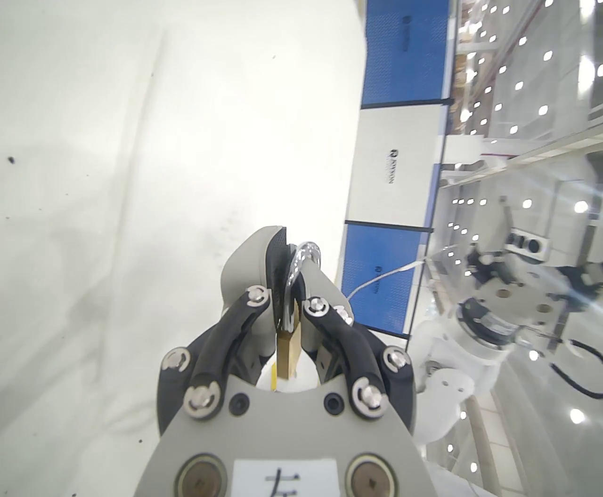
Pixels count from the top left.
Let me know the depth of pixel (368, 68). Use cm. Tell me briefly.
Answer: The distance from the camera to pixel (368, 68) is 243 centimeters.
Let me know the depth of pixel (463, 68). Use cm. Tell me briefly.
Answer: The distance from the camera to pixel (463, 68) is 540 centimeters.
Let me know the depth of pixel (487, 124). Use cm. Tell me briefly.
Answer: The distance from the camera to pixel (487, 124) is 554 centimeters.
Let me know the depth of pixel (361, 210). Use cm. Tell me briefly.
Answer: The distance from the camera to pixel (361, 210) is 284 centimeters.
